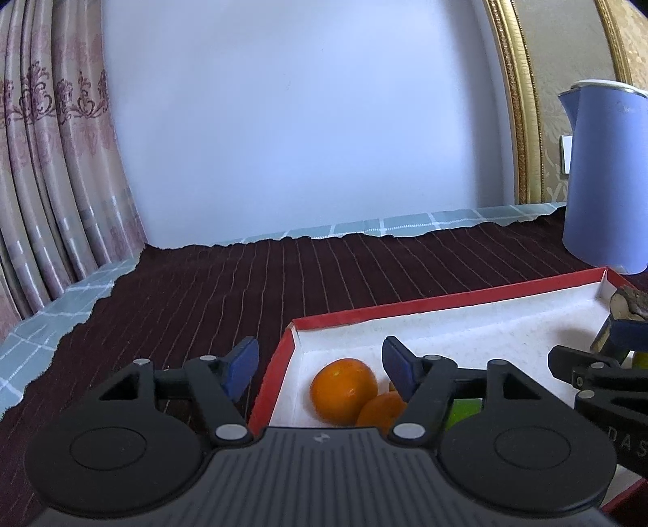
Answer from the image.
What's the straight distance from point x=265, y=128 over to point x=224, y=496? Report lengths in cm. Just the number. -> 83.6
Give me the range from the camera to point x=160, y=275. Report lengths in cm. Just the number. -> 48.8
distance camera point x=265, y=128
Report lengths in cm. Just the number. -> 75.0
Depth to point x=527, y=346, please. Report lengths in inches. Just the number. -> 7.6
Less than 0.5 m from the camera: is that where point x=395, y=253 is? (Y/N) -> Y
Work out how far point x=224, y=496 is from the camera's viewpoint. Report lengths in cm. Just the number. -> 4.1
